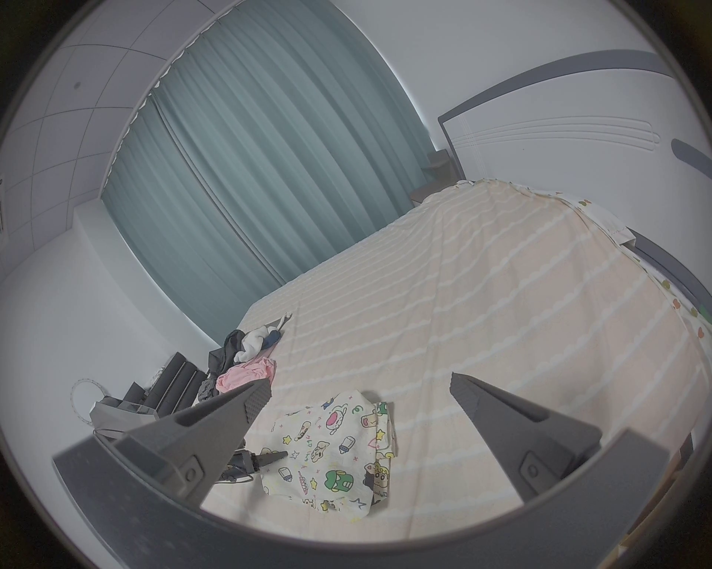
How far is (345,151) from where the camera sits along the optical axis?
124.0 cm

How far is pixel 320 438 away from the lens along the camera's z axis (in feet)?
1.029

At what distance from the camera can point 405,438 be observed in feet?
0.921

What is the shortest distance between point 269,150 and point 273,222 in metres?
0.575

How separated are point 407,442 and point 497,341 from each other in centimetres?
24.8

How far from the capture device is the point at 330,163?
1.277 m

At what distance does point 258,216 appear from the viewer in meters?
1.470

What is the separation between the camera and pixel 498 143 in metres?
0.567

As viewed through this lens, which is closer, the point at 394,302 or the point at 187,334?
the point at 394,302

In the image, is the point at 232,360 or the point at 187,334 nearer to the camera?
the point at 232,360

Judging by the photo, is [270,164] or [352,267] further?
[270,164]

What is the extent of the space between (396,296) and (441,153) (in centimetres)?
115.5

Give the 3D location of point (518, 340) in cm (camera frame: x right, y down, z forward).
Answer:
(29.3, 10.1, 27.4)

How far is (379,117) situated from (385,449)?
1764 mm

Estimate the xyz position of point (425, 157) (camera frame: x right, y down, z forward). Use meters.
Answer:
(0.560, -1.015, 1.310)

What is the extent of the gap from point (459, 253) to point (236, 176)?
1.688 m

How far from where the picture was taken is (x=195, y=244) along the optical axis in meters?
1.559

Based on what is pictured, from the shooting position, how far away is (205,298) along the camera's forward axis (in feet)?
6.185

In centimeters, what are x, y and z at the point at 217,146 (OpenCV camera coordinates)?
(-113.2, -112.8, 113.4)

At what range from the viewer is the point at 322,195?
4.614 feet

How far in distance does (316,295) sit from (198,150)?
1655mm

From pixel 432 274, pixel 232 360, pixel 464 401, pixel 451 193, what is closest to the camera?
pixel 464 401

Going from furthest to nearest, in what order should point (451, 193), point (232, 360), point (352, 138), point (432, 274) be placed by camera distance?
point (352, 138) → point (451, 193) → point (232, 360) → point (432, 274)
